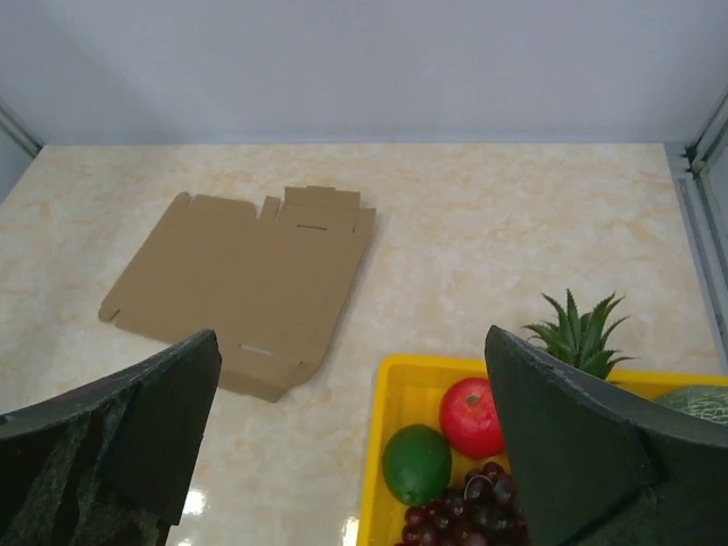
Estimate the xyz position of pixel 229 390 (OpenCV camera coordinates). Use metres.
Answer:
(-0.165, 0.139, 0.544)

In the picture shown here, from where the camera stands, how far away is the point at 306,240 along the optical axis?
25.58 inches

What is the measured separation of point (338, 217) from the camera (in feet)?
2.176

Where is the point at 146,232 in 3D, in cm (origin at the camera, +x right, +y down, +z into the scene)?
(-34.7, -7.0, 70.7)

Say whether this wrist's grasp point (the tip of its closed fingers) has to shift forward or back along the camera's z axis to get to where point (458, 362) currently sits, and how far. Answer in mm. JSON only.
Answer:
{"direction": "forward", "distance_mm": 307}

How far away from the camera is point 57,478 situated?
0.224 ft

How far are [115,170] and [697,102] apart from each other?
0.932 meters

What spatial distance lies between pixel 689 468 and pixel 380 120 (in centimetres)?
71.8

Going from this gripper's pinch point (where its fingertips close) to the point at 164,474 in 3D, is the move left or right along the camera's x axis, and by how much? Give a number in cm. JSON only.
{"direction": "left", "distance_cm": 4.4}

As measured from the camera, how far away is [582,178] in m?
0.638

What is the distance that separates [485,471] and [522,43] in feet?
1.709

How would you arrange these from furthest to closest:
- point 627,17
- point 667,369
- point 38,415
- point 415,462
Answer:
point 627,17 > point 667,369 > point 415,462 > point 38,415

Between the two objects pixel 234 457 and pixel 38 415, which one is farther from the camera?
pixel 234 457

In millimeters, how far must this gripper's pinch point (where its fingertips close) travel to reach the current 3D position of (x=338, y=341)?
414

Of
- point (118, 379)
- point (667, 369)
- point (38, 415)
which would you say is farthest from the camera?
point (667, 369)

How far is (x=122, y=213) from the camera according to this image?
29.09 inches

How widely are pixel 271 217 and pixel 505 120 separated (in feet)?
1.278

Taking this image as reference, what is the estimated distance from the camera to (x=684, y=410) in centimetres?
36.1

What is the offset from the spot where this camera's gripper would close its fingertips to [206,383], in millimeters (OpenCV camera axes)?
(-44, 12, -15)

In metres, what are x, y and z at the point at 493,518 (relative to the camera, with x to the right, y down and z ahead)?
(0.103, 0.193, 0.353)

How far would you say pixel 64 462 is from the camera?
70 millimetres

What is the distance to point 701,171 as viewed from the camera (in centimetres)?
63.4

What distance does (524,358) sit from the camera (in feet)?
0.382

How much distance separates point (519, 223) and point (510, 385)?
1.724ft

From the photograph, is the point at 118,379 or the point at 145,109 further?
the point at 145,109

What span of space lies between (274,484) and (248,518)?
0.041 metres

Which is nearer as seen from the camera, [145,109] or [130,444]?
[130,444]
